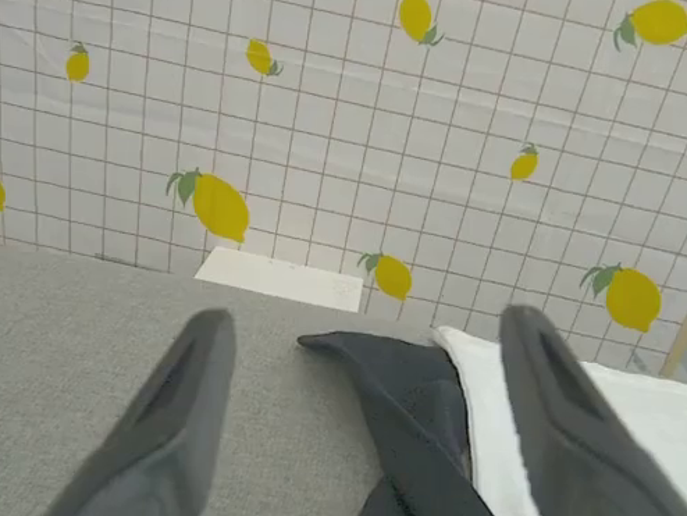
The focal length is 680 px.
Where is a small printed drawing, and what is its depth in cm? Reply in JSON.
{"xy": [221, 210], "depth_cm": 98.7}
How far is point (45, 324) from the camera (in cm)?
38.9
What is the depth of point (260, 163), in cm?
95.0
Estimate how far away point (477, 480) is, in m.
0.325
